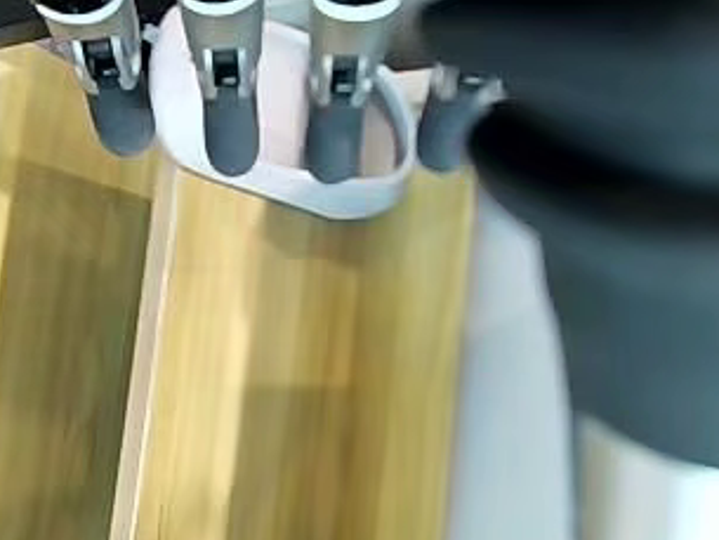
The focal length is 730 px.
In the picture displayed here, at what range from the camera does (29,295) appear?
0.457 metres

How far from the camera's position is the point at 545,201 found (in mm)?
68

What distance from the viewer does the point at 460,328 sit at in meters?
0.483

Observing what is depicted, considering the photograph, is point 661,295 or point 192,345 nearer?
point 661,295

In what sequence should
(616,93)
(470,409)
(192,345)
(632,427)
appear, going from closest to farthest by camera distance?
(616,93)
(632,427)
(192,345)
(470,409)

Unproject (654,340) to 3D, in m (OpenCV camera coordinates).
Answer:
(0.028, 0.007, 0.069)

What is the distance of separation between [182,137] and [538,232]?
275 mm

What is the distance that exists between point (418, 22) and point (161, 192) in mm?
296

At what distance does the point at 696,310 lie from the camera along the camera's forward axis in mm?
65

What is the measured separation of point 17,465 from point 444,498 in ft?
0.885

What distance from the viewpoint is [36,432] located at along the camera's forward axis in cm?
46.6

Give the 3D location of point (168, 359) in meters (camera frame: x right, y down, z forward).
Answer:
(-0.091, 0.043, 0.352)

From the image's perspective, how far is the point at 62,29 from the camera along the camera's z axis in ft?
0.415

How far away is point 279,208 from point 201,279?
76 mm

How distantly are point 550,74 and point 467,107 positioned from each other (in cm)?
7.1

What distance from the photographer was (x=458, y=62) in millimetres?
70

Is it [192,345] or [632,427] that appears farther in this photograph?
[192,345]

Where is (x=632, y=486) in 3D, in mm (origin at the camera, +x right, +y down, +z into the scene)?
(31, 24, 82)

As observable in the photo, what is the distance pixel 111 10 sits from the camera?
123mm

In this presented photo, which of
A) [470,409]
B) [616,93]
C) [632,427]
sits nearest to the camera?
[616,93]

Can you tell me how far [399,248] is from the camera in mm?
506

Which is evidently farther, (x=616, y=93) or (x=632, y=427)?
(x=632, y=427)

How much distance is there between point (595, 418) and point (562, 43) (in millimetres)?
42
